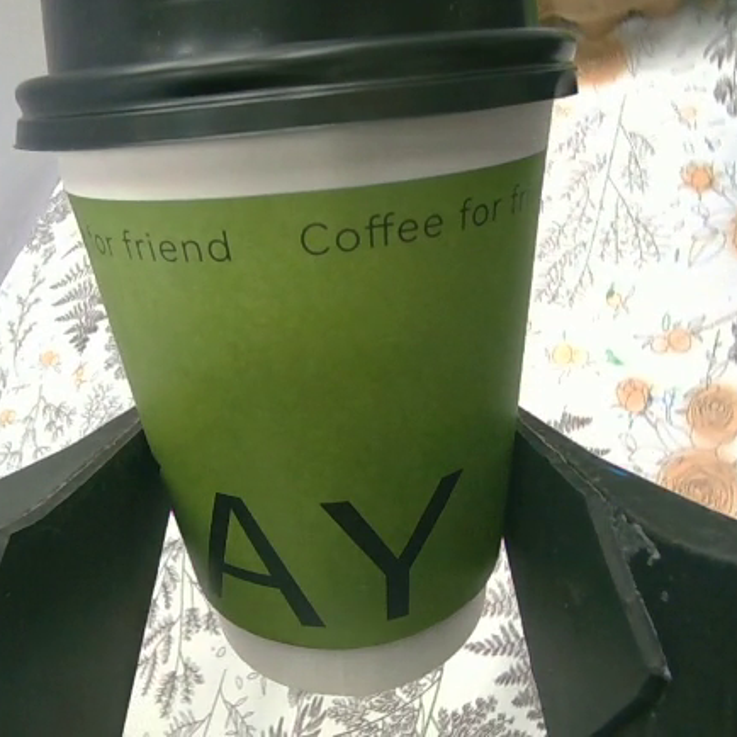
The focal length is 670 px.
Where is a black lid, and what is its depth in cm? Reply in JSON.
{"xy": [209, 33], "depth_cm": 7.4}
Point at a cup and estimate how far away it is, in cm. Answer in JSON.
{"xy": [299, 155], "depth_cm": 7.6}
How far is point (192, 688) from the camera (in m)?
0.390
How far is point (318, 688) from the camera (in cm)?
12.5
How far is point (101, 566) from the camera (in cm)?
10.1
